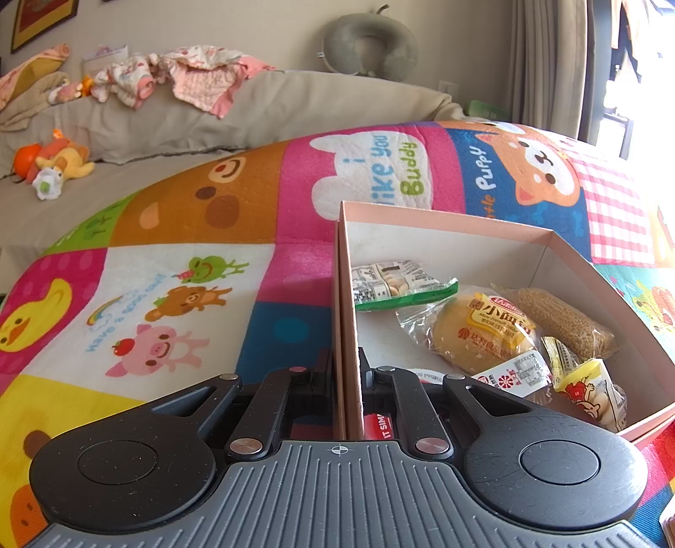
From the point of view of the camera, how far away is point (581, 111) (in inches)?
22.25

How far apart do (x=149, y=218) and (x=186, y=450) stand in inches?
12.46

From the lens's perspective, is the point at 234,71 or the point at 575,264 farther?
the point at 234,71

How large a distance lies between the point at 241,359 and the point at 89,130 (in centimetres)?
124.6

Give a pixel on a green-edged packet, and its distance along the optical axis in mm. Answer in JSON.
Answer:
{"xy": [397, 283], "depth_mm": 206}

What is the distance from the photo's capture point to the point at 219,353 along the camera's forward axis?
0.18 meters

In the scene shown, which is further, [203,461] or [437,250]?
[437,250]

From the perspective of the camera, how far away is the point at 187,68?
755 millimetres

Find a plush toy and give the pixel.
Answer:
(51, 165)

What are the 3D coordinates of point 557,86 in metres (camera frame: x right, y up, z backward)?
(0.594, 0.524, -0.582)

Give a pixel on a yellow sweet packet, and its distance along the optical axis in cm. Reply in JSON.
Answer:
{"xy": [587, 384], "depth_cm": 12.1}

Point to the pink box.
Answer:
(344,295)

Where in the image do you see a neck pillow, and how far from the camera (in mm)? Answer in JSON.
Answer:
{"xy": [371, 42], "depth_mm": 873}

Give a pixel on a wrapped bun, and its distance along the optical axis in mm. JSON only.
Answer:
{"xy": [477, 333], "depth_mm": 174}

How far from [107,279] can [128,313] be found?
0.10 meters

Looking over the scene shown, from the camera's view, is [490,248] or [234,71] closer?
[490,248]

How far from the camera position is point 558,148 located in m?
0.36

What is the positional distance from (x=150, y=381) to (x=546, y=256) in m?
0.32

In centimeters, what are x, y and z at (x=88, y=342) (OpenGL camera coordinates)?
(-19.1, -4.8, -18.2)

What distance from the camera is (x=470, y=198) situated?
0.32 metres

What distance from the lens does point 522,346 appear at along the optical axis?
158mm

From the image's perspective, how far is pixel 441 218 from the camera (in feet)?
0.76

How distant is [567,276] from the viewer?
21.1 cm
